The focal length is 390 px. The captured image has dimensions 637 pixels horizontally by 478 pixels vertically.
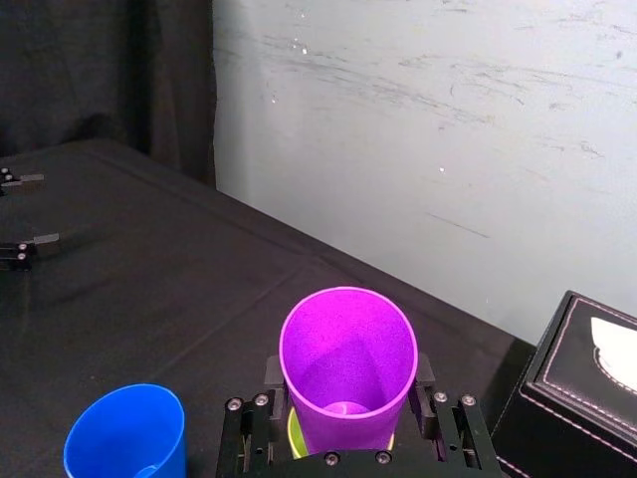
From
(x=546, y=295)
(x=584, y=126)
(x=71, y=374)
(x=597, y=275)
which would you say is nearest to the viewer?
(x=71, y=374)

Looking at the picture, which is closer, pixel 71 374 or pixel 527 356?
pixel 71 374

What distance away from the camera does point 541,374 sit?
0.257 m

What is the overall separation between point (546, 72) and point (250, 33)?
1.875ft

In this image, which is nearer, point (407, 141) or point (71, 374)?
point (71, 374)

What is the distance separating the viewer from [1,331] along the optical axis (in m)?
0.378

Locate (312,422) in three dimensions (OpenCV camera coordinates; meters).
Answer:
(-0.004, 0.071, 0.156)

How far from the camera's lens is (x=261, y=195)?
3.289 ft

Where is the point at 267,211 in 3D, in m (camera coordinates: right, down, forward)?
(-0.142, -0.087, 1.015)

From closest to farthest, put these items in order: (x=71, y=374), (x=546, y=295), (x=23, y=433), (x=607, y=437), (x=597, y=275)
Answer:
(x=607, y=437) < (x=23, y=433) < (x=71, y=374) < (x=597, y=275) < (x=546, y=295)

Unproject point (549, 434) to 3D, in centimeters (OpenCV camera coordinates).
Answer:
(14.9, 12.4, 25.5)

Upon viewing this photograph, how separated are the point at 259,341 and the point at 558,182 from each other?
469mm

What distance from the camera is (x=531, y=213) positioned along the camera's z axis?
23.39 inches

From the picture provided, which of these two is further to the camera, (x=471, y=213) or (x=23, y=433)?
(x=471, y=213)

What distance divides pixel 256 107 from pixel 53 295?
603mm

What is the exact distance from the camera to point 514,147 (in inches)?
22.53

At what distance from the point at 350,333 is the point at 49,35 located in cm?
76.9

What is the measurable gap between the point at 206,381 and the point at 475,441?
0.266 meters

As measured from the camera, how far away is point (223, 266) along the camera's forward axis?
481mm

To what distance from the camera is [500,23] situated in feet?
1.706

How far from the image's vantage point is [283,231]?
1.806 feet

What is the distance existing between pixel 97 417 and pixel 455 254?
24.10 inches

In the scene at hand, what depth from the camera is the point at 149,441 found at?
27.4 centimetres
